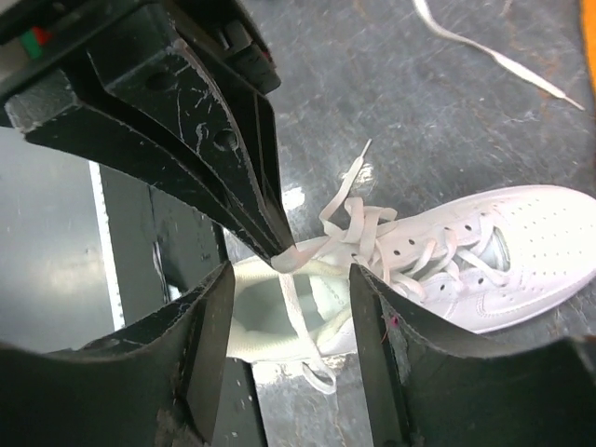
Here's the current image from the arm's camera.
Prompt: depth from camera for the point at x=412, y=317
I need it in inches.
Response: 3.6 inches

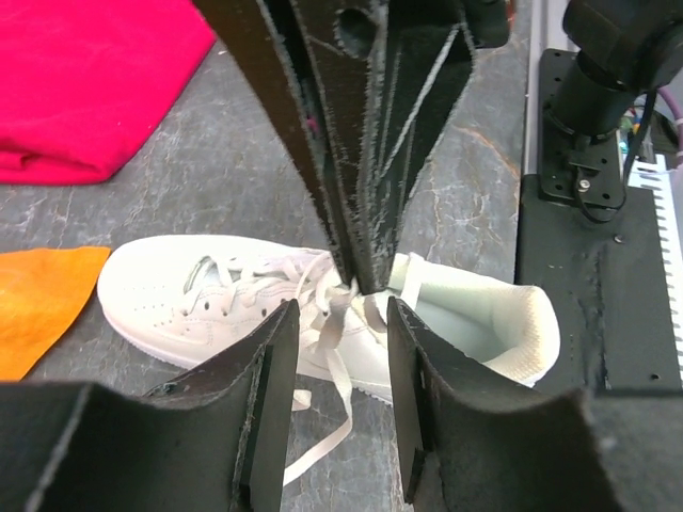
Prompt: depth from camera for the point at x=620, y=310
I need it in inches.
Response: 12.4 inches

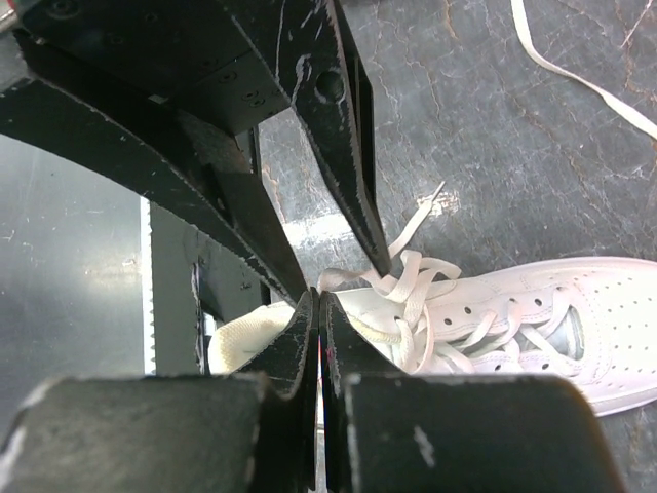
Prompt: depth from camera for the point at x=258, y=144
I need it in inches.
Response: 14.6 inches

